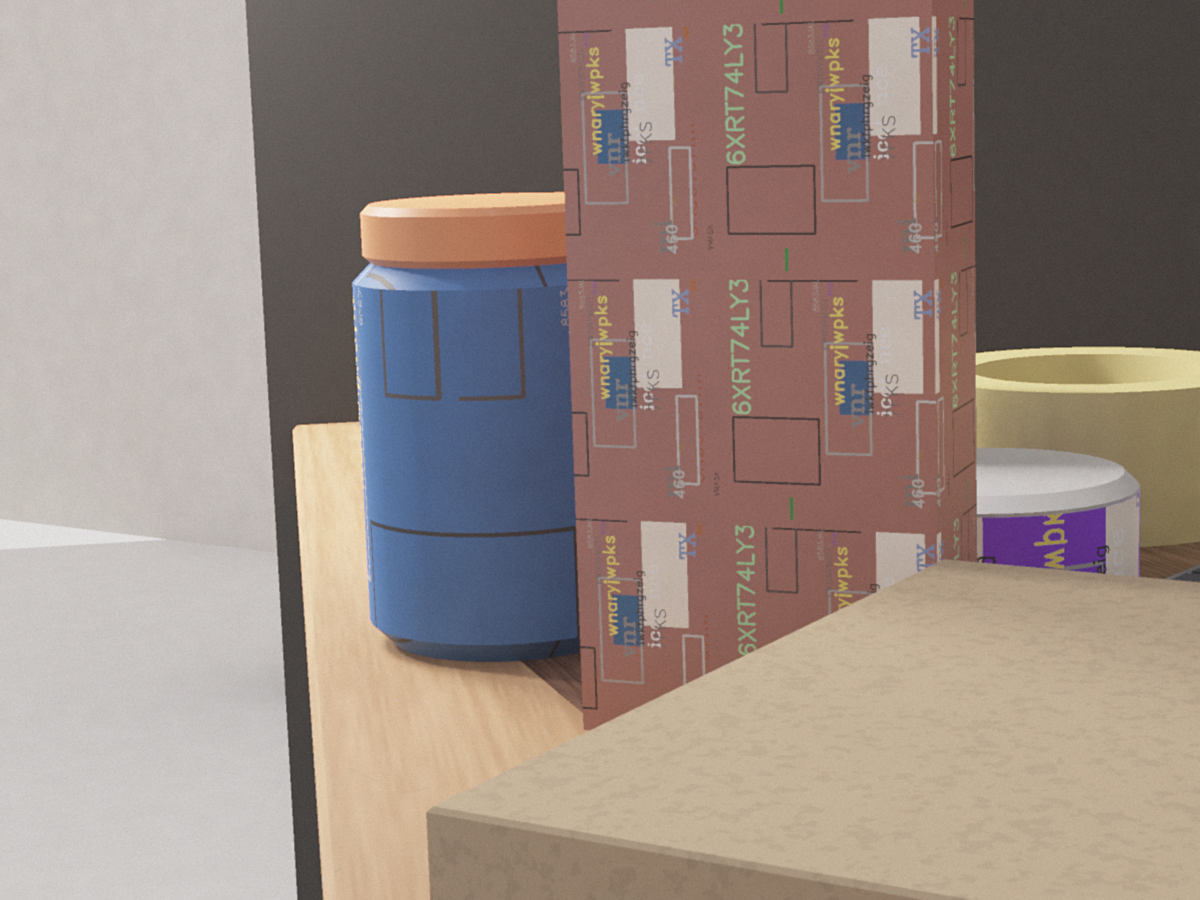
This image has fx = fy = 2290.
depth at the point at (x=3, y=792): 127.3 inches
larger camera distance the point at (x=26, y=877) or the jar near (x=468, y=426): The point at (x=26, y=877)
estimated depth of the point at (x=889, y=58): 18.5 inches
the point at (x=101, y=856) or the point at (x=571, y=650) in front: The point at (x=571, y=650)
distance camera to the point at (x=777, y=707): 14.6 inches
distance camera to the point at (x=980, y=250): 40.9 inches
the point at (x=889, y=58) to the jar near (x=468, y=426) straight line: 6.2 inches
